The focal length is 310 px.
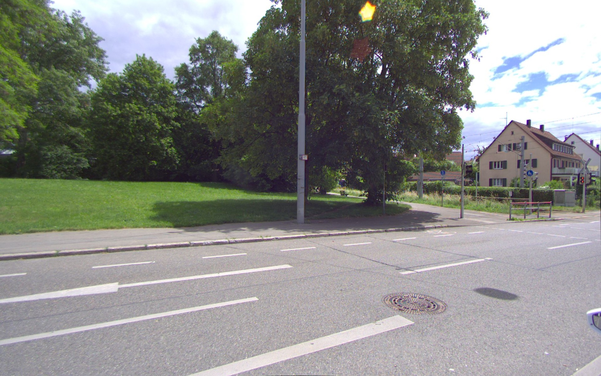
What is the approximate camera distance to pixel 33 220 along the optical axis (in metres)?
10.2

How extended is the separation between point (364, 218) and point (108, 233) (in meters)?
9.98

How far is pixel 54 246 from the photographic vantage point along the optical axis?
7.11 metres

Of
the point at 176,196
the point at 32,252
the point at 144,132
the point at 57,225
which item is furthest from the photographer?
the point at 144,132

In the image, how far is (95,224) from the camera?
1009 centimetres

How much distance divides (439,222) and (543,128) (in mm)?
63994

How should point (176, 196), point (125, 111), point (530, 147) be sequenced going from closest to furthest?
1. point (176, 196)
2. point (125, 111)
3. point (530, 147)

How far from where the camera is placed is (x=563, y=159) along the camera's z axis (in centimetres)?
5193

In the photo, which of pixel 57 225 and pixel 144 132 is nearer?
pixel 57 225

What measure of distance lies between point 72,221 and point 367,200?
15704 mm

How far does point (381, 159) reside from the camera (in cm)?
1682

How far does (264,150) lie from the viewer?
54.9 feet

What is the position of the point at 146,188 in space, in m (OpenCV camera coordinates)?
(-13.15, -0.13, 26.02)

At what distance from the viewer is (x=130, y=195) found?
19.5 m

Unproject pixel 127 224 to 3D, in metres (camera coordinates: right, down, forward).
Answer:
(-5.95, 1.12, 10.48)

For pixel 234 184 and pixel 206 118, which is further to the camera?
pixel 234 184

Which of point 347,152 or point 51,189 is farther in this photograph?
point 51,189

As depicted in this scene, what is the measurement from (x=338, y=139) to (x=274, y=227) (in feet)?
18.6

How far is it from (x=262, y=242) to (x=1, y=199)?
1421 cm

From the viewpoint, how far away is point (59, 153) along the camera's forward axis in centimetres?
3774

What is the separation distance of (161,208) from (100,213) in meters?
2.87

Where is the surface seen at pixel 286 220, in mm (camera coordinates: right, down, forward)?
(-676, 1185, 12516)

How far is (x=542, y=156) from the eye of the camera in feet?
157
